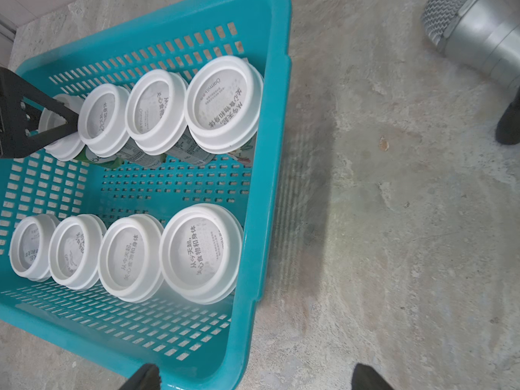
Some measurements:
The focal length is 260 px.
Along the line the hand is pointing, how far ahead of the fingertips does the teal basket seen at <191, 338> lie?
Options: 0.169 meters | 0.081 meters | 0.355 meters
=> 0.081 meters
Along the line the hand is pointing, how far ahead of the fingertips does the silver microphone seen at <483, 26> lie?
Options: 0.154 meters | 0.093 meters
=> 0.154 meters
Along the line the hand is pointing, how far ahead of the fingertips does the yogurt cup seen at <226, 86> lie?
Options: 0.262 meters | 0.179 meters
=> 0.179 meters
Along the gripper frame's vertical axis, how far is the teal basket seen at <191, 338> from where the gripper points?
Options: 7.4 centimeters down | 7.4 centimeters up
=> 7.4 centimeters down
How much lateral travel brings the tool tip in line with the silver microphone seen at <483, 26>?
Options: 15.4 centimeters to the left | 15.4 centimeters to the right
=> 15.4 centimeters to the right
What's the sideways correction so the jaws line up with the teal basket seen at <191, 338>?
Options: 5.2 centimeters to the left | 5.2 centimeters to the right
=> 5.2 centimeters to the left
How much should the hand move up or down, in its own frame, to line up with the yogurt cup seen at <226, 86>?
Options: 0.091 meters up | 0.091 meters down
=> 0.091 meters up
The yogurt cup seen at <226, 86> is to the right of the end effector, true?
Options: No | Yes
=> No
